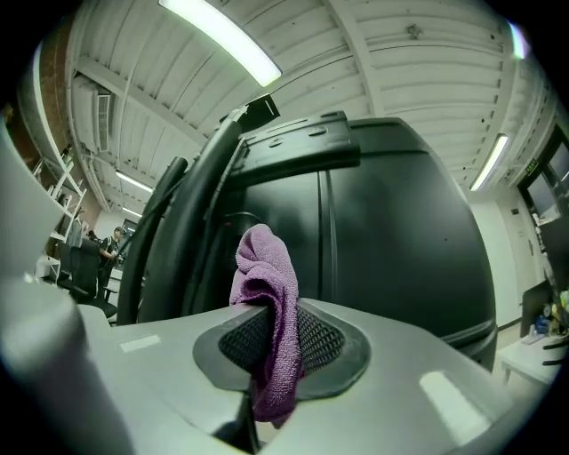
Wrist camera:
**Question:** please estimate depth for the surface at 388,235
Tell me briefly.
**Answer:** Looks like 15.6 cm.

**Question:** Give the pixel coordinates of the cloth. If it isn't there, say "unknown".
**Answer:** 267,266

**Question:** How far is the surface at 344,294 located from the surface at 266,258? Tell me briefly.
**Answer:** Somewhere around 10.7 cm.

